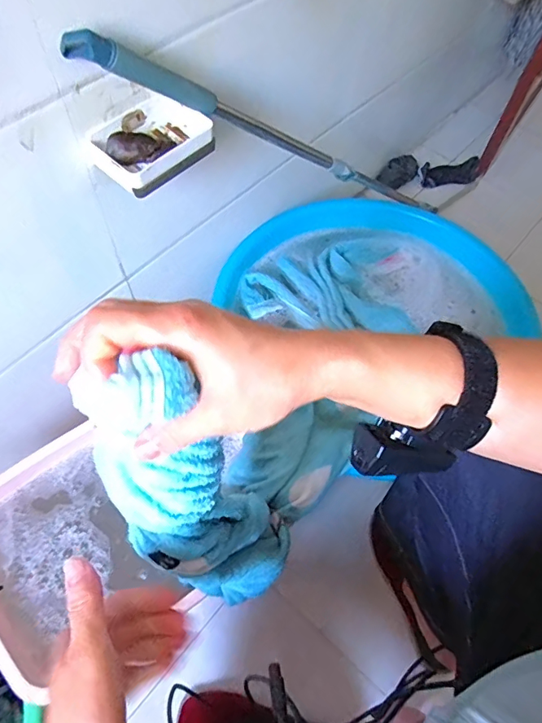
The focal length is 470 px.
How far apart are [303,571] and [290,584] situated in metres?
0.031

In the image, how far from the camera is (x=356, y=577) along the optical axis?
31.35 inches

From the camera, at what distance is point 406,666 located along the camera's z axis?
29.53 inches

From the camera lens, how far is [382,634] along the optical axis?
768 mm

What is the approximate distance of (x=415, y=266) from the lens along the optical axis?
986 mm

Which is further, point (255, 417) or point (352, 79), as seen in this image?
point (352, 79)

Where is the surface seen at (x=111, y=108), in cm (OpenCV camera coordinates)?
(-18.6, -29.6, 54.9)

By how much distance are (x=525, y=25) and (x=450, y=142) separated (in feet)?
1.069

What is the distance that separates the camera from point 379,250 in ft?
3.318

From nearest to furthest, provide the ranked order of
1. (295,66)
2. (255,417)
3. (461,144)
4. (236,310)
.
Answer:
(255,417) → (236,310) → (295,66) → (461,144)

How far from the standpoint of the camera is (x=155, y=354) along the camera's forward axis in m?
0.238

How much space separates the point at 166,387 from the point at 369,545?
687mm

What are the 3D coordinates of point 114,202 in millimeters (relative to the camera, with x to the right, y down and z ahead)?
(-210, -213, 628)

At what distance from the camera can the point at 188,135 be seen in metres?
0.597

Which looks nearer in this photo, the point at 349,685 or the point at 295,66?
the point at 349,685

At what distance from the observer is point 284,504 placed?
63.9 cm

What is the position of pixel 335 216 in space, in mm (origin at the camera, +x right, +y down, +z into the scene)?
(139, -313, 1010)

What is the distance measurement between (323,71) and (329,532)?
1.157 meters

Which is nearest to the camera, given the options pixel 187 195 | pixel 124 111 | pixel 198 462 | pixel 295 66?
pixel 198 462

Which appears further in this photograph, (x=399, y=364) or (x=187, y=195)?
(x=187, y=195)

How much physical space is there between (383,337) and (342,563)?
0.644 m

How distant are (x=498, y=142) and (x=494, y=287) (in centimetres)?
61.2

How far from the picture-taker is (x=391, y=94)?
51.07 inches
